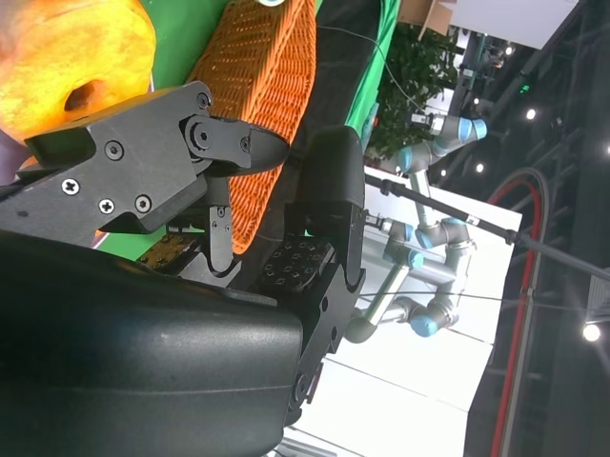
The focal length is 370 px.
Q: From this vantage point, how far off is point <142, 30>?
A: Around 0.21 meters
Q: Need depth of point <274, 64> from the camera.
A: Around 0.36 meters
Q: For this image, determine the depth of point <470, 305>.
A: Around 2.10 meters
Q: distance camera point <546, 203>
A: Around 4.69 meters
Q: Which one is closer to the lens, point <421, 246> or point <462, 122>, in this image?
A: Point <462, 122>
